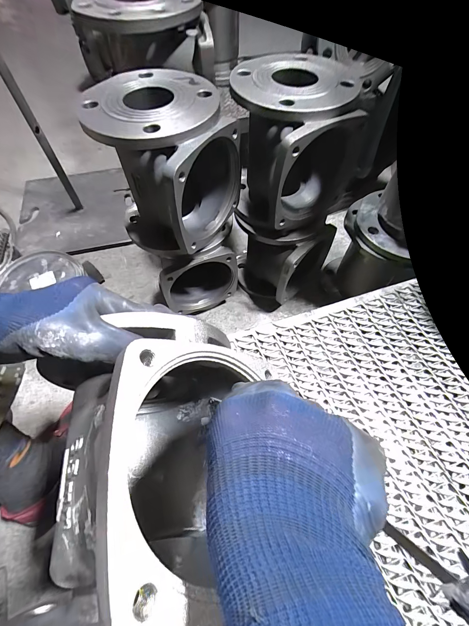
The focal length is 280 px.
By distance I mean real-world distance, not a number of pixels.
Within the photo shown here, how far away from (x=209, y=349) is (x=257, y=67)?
392 millimetres

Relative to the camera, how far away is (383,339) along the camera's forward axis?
1.335 ft

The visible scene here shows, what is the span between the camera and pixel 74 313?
0.20 meters

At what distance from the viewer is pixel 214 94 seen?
356 millimetres

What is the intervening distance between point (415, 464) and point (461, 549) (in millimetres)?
79

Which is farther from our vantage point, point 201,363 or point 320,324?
point 320,324

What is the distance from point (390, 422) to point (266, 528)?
305 mm

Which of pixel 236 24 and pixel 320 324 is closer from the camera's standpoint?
pixel 320 324

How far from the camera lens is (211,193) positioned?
0.48m

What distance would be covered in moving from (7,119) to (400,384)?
120.3 cm

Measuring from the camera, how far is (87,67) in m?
0.94

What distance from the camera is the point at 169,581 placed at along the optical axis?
135 millimetres

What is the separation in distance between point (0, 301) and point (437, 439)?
1.527 feet

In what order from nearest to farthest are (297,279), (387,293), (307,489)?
(307,489) → (387,293) → (297,279)

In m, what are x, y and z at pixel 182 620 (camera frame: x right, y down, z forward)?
(-0.024, 0.140, 0.129)

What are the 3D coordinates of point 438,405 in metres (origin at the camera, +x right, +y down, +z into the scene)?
(0.259, 0.118, 0.359)

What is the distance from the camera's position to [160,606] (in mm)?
126

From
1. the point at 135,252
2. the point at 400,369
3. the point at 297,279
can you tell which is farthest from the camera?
the point at 135,252

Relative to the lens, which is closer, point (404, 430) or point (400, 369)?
point (404, 430)

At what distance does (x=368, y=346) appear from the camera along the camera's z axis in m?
0.40

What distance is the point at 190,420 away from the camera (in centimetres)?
30.5

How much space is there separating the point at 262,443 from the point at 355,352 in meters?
0.31

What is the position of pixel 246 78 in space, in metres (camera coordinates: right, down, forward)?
(0.016, -0.315, 0.379)
